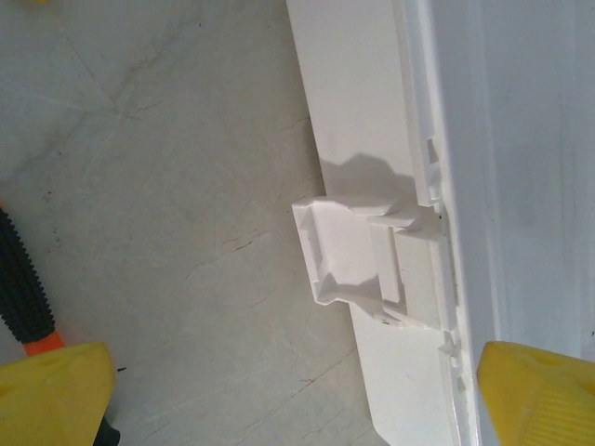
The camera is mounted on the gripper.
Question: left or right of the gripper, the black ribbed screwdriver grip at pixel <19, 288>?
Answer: Left.

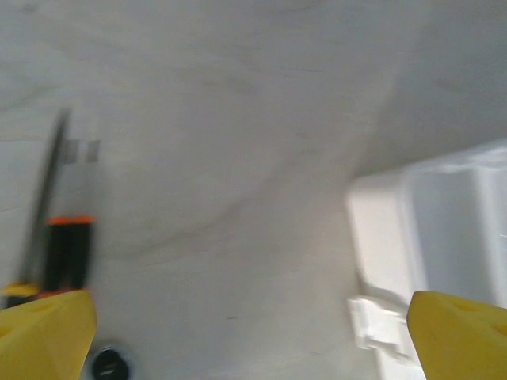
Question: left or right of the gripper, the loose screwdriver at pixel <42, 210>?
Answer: Left.

